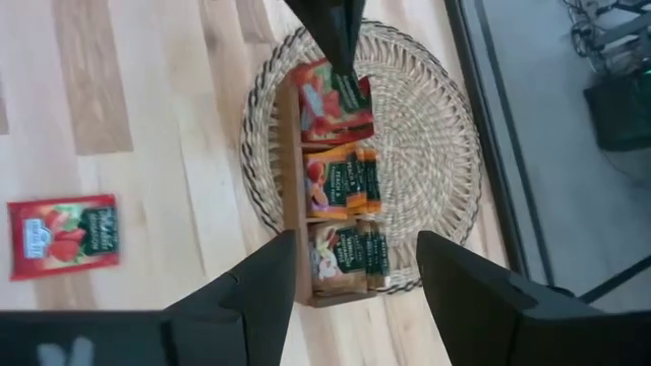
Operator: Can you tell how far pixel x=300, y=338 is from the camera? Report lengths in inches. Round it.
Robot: About 14 inches
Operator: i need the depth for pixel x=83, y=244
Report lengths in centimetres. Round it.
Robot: About 29 centimetres
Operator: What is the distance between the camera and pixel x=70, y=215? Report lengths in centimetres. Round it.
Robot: About 29 centimetres
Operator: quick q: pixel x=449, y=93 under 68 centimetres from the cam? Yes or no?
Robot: Yes
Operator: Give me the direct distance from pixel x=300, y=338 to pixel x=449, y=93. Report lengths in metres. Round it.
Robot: About 0.41 metres
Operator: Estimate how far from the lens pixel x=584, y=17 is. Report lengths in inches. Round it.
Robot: About 94 inches
